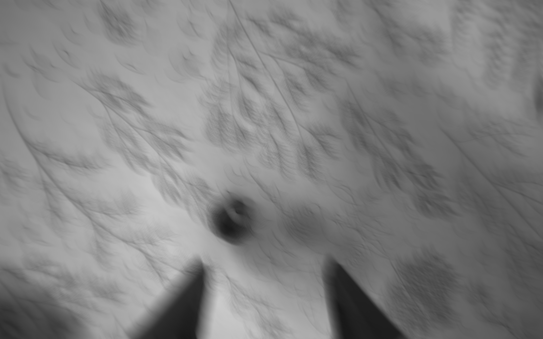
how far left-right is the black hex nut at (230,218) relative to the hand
Left by 2.2 centimetres.
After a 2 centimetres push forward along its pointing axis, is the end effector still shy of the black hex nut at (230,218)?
Yes.
